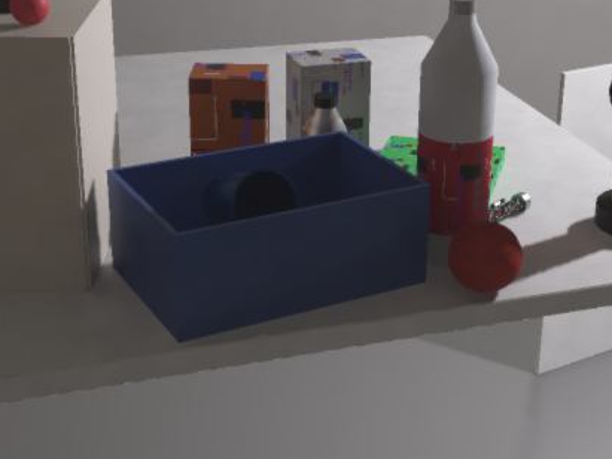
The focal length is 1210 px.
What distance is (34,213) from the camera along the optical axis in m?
1.322

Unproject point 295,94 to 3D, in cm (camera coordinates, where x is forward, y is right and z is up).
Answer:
(160.5, -1.4, 17.8)

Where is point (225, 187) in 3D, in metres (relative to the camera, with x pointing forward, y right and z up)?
(1.337, -0.087, 0.046)

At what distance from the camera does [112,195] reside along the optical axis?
1.370 m

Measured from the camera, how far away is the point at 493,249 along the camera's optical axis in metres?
1.317

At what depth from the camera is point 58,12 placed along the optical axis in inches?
52.58

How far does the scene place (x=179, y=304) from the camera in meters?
1.242

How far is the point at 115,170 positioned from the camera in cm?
137.0

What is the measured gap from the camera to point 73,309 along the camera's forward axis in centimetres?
132.7

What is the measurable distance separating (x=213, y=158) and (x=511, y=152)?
0.540 meters

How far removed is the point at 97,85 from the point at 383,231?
362mm

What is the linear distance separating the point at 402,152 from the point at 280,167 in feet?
0.972

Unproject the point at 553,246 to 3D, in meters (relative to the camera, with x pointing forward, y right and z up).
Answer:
(1.473, 0.303, -0.021)

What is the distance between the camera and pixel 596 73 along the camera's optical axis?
8.660 feet

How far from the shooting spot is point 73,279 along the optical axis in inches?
53.27
